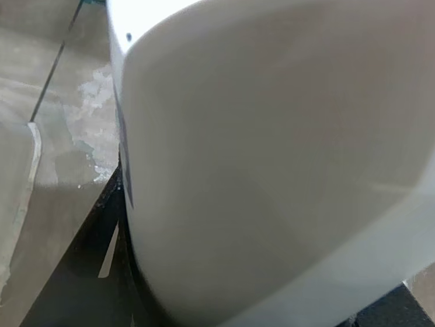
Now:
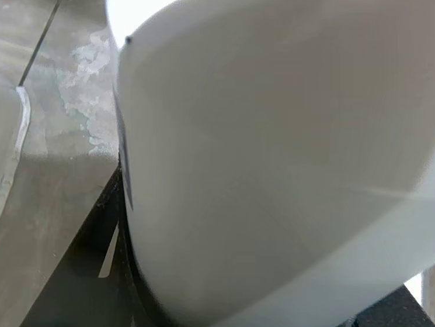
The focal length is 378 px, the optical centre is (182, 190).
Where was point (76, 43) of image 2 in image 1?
[81, 80]
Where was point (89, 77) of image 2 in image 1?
[93, 111]
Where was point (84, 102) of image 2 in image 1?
[90, 134]
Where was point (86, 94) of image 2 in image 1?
[91, 127]
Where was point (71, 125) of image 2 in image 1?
[78, 156]
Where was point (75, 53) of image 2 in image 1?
[80, 89]
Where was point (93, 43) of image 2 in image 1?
[96, 79]
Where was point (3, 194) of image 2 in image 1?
[19, 221]
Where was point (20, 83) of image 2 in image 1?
[31, 120]
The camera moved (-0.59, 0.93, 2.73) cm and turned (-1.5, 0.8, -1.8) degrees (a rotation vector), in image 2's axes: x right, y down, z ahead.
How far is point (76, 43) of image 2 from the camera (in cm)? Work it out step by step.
In image 1: (81, 80)
Lens distortion: small
With the camera's turn undone = (81, 80) rotated by (1.5, -0.8, 1.8) degrees = (78, 65)
Shift in y = 65 - 43 = 22 px
Pixels from centre = 65 - 190 = -125 px
Depth = (focal length * move down - pixels from centre * move ahead) / shift = (378 * 0.93 - (-125) * 2.73) / 22 = (351.54 - (-341.25)) / 22 = 692.79 / 22 = 31.5 cm
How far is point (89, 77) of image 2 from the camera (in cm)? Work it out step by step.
In image 1: (93, 111)
Lens distortion: small
With the camera's turn undone = (93, 111) rotated by (1.5, -0.8, 1.8) degrees = (90, 97)
Shift in y = 97 - 77 = 20 px
Pixels from centre = 97 - 190 = -93 px
Depth = (focal length * move down - pixels from centre * move ahead) / shift = (378 * 0.93 - (-93) * 2.73) / 20 = (351.54 - (-253.89)) / 20 = 605.43 / 20 = 30.3 cm
